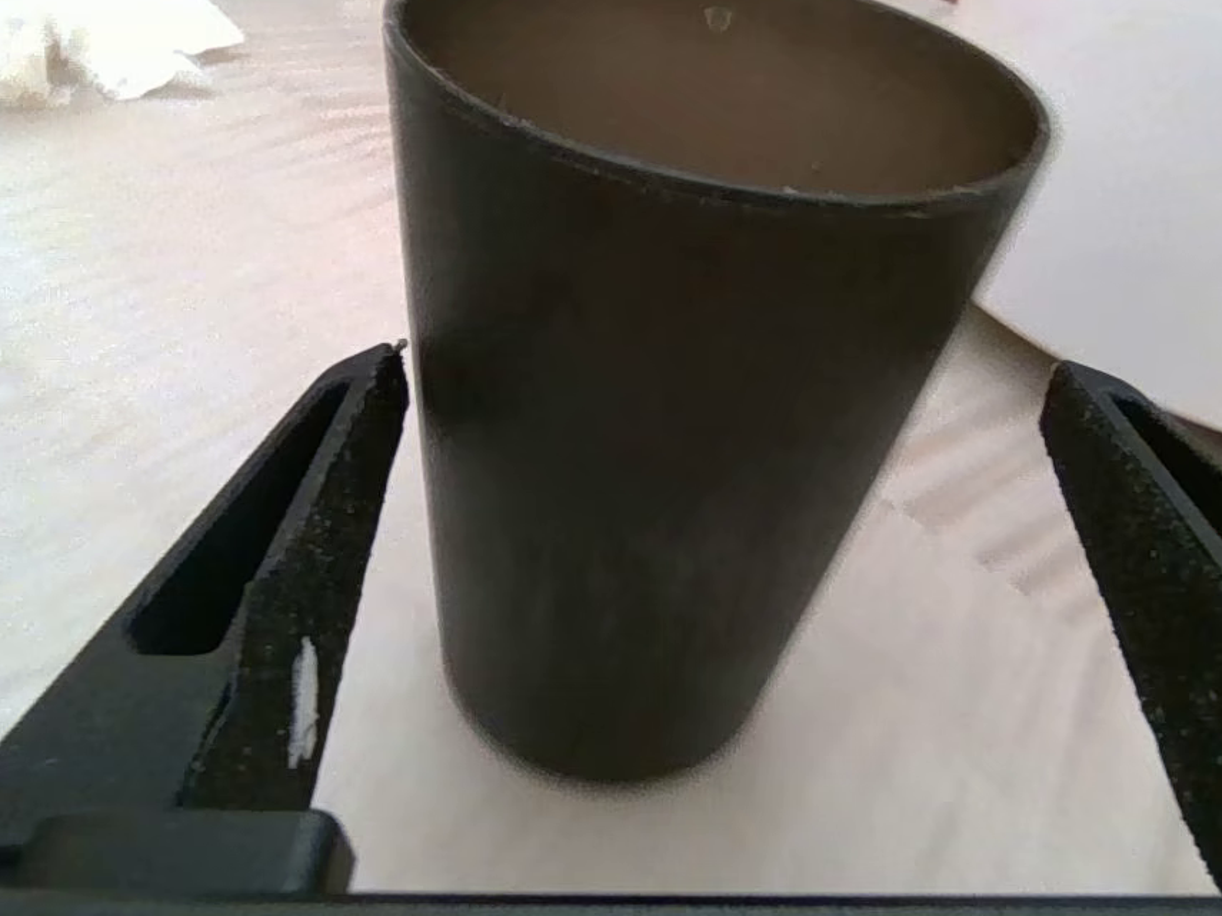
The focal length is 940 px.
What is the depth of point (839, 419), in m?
0.115
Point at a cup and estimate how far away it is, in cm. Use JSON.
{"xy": [669, 420], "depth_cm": 11.1}
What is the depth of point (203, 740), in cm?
6.9
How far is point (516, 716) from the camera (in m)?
0.167
